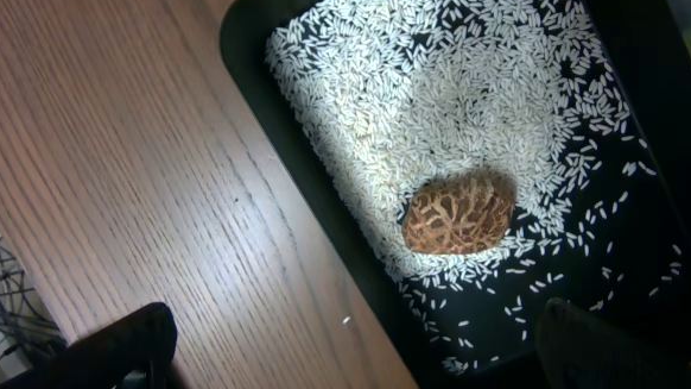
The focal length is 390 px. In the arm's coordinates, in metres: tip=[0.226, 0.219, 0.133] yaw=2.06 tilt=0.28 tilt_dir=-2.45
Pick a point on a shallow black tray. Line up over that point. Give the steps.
Shallow black tray: at (682, 322)
Spot straight below the gripper: (368, 200)
Offset right in the picture ~ 0.185 m
Offset up in the picture ~ -0.067 m
Picture right, in the arm's axes = (cos(yaw), sin(yaw)) = (cos(2.06), sin(2.06)) = (-0.470, 0.883)
Picture up, in the arm's axes = (-sin(yaw), cos(yaw)) = (-0.883, -0.470)
Move = offset right * picture right + offset up * picture up = 0.185 * (-0.470, 0.883) + (-0.067) * (-0.883, -0.470) = (-0.028, 0.195) m
New position = tip + move = (0.226, 0.219) + (-0.028, 0.195) = (0.198, 0.414) m
Length of the move = sqrt((-0.028)**2 + 0.195**2) = 0.197 m
Lined up already (within 0.02 m)? 0.197 >= 0.02, so no
